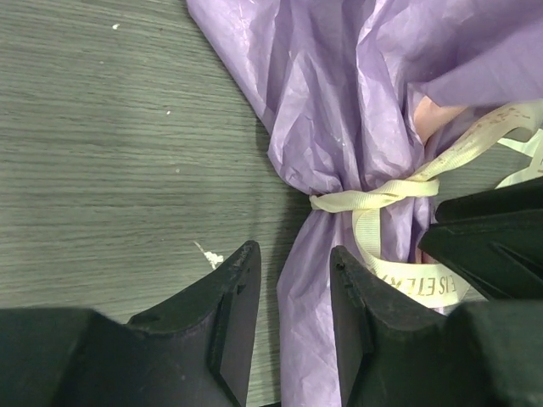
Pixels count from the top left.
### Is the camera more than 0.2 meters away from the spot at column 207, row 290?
Nope.

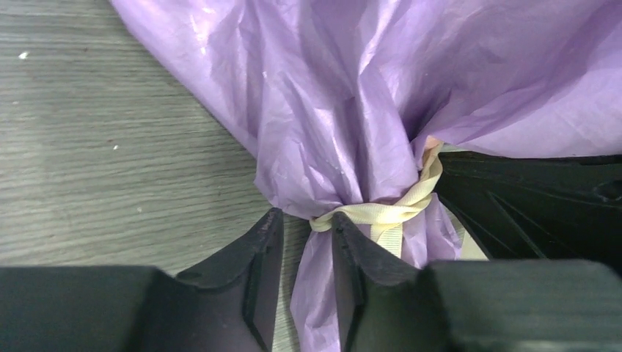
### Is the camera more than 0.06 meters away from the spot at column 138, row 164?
Yep.

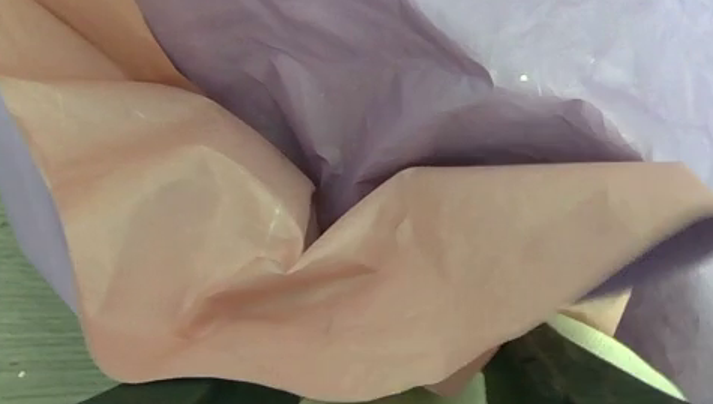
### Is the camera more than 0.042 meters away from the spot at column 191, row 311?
Yep.

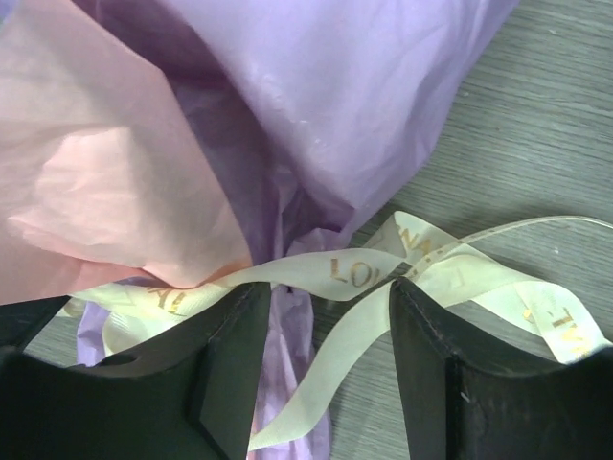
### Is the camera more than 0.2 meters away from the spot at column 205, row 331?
Nope.

